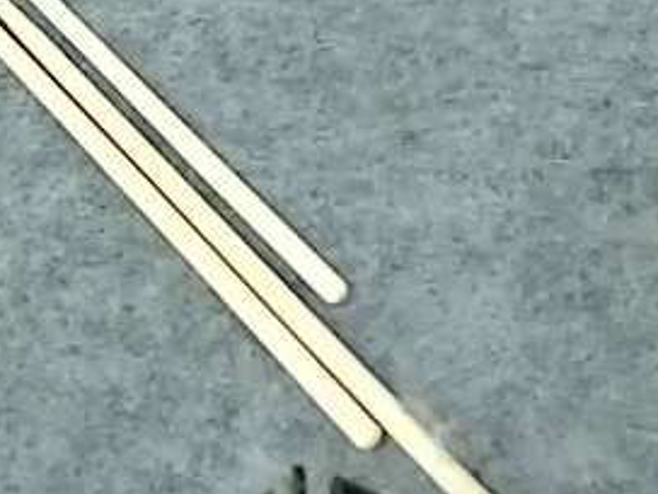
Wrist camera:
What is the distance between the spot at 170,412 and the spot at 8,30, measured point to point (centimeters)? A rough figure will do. 12 cm
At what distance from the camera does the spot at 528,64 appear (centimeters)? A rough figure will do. 25 cm
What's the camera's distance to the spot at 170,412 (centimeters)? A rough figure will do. 20 cm
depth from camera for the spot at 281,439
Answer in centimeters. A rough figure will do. 20 cm
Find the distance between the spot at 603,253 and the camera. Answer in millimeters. 213 mm
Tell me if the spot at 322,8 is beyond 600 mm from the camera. no
